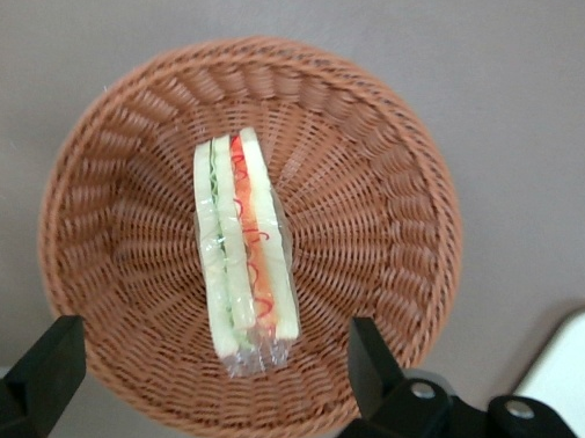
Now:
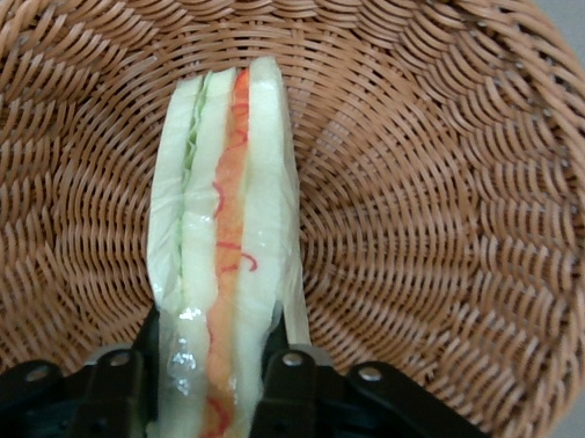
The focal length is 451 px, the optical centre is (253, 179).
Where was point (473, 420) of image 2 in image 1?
[397, 337]
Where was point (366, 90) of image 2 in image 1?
[309, 138]
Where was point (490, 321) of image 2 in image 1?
[401, 274]
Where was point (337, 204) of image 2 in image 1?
[298, 209]
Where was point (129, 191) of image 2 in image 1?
[164, 214]
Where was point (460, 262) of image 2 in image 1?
[380, 240]
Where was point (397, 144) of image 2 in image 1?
[331, 168]
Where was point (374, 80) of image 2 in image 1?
[313, 131]
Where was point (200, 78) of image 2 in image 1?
[209, 141]
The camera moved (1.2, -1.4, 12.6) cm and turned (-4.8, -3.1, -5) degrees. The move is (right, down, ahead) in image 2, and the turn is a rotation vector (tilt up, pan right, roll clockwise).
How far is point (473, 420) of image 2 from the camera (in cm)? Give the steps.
Match in image 1: (397, 337)
Lens distortion: small
Corrected for the turn = (397, 337) rotated by (4.8, 3.1, 5) degrees = (407, 311)
Parallax in y = 311 - 420 = -109 px
Pixels from centre = 311 - 179 = 132 px
Depth = (focal length * move down - pixels from centre * move ahead) / parallax = (451 * (-1.4) - 132 * 12.6) / (-109) = (-631.4 - 1663.2) / (-109) = -2294.6 / (-109) = 21.1 cm
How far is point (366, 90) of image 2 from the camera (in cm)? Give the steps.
Match in image 1: (309, 138)
Lens distortion: small
Corrected for the turn = (309, 138) rotated by (4.8, 3.1, 5) degrees = (340, 105)
Parallax in x = 340 - 366 = -26 px
Pixels from centre = 340 - 253 = 87 px
Depth = (focal length * move right - pixels from centre * move ahead) / parallax = (451 * 1.2 - 87 * 12.6) / (-26) = (541.2 - 1096.2) / (-26) = -555 / (-26) = 21.3 cm
